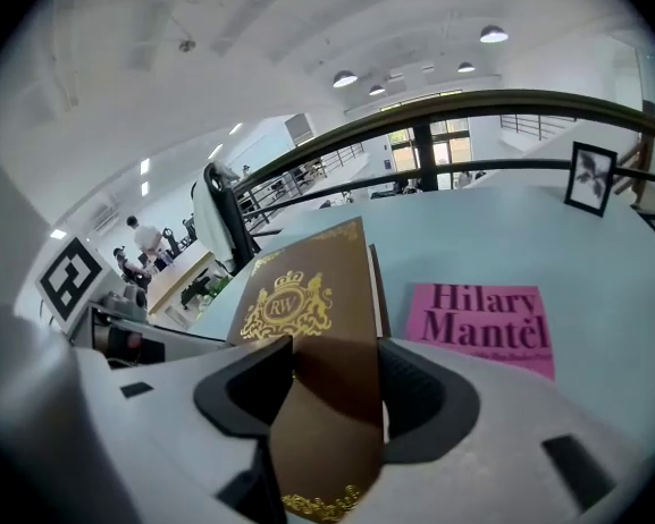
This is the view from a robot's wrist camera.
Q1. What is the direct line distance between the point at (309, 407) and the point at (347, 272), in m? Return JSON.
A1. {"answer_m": 0.102}

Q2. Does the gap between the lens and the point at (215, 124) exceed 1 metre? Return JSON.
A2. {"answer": true}

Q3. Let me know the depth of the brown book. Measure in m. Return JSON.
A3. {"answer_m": 0.144}

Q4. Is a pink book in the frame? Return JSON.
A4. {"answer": true}

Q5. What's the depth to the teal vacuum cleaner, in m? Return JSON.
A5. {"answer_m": null}

